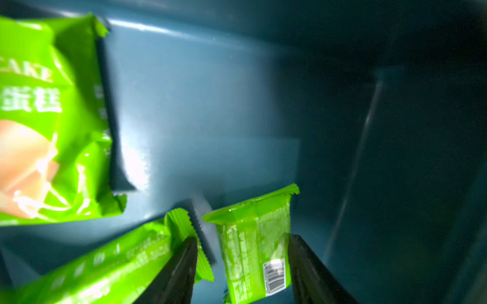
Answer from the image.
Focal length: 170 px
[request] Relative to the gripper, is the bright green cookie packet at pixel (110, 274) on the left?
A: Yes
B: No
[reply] A: Yes
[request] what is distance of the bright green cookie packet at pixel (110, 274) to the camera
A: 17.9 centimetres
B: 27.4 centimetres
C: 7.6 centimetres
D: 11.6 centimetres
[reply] C: 7.6 centimetres
